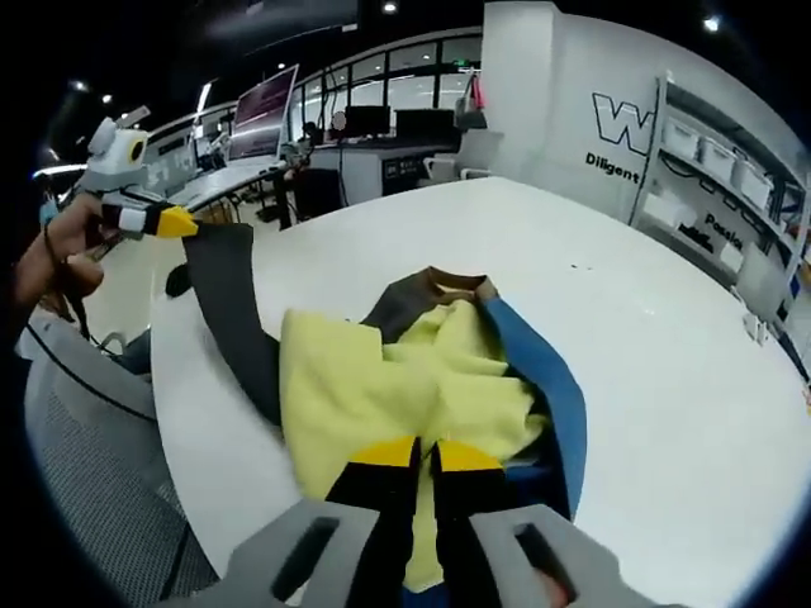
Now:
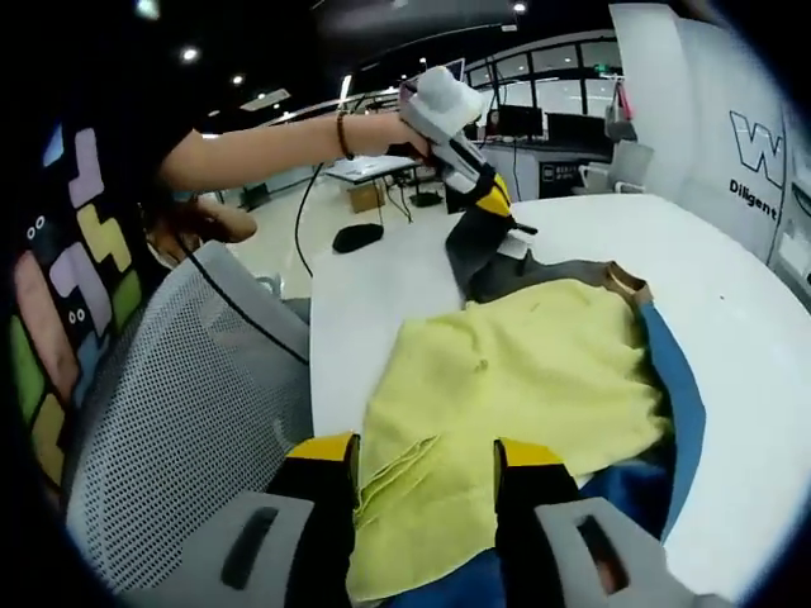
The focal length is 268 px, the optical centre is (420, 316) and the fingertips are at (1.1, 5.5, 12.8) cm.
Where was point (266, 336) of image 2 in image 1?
[115, 405]
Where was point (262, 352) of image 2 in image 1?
[114, 423]
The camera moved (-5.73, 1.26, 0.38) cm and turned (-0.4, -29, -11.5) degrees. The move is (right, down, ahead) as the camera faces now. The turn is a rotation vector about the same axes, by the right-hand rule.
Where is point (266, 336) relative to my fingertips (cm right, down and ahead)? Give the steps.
Match in image 1: (115, 405)
Lens distortion: too large to triangulate
Depth by eye ~ 23.3 cm
Right of the camera ~ -15.2 cm
Down from the camera ~ 1.9 cm
Offset = (right, down, depth) - fingertips = (-15.2, 1.9, 23.3) - (1.1, 5.5, 12.8) = (-16.3, -3.6, 10.5) cm
Would the fingertips close on that exact spot? no
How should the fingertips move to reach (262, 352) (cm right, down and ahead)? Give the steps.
Match in image 1: (114, 423)
Lens distortion: too large to triangulate
Depth by eye ~ 22.0 cm
Right of the camera ~ -14.9 cm
Down from the camera ~ 3.4 cm
Offset = (right, down, depth) - fingertips = (-14.9, 3.4, 22.0) - (1.1, 5.5, 12.8) = (-16.0, -2.1, 9.2) cm
Would the fingertips close on that exact spot? no
